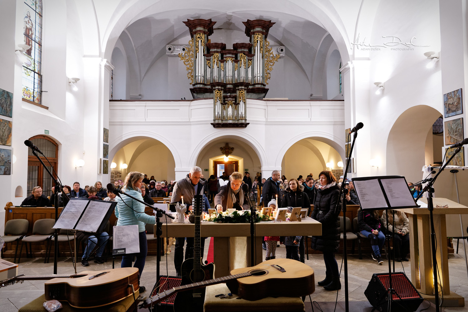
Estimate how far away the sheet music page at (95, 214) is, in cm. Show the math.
Edges: (101, 200), (85, 231)
Actual span across the line of sight ≈ 32.5 cm
Span in pixels = √((101 − 85)² + (231 − 200)²) = 35 px
Focal length ≈ 340 px
Depth = focal length × actual span ÷ span in pixels = 340 × 32.5 ÷ 35 = 315.7 cm
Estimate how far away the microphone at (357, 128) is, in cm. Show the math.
Edges: (350, 132), (363, 123)
Actual span across the line of sight ≈ 13.7 cm
Span in pixels = √((363 − 350)² + (132 − 123)²) = 16 px
Depth = focal length × actual span ÷ span in pixels = 340 × 13.7 ÷ 16 = 291.1 cm
